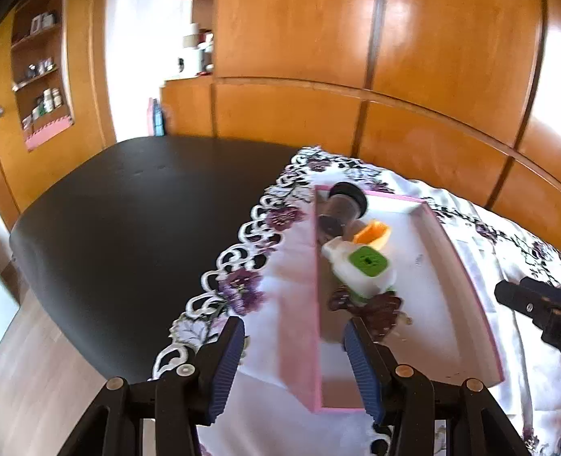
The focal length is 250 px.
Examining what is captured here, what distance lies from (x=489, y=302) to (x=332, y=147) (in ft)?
1.55

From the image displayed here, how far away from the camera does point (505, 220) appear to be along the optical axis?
1.357 ft

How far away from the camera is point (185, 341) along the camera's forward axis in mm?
200

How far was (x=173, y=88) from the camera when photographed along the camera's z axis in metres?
0.65

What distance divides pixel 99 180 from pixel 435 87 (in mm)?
780

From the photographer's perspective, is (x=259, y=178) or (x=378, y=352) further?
(x=259, y=178)

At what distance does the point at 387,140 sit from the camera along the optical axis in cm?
50.8

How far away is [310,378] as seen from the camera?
0.18 m

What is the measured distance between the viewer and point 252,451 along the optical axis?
131mm

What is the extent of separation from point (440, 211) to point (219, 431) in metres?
0.47

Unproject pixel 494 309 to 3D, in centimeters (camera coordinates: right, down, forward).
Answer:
(28.7, 10.0, 22.6)

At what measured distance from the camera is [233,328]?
4.01 inches

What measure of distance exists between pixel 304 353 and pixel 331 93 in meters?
0.52

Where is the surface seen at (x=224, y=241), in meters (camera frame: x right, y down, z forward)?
(-0.072, 0.016, 0.311)

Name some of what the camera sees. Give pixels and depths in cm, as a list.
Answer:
- brown toy (376,307): 17.9 cm
- pink tray (473,298): 20.9 cm

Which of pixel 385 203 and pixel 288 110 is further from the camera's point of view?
pixel 288 110

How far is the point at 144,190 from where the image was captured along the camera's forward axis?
421 mm

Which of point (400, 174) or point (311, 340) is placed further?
point (400, 174)
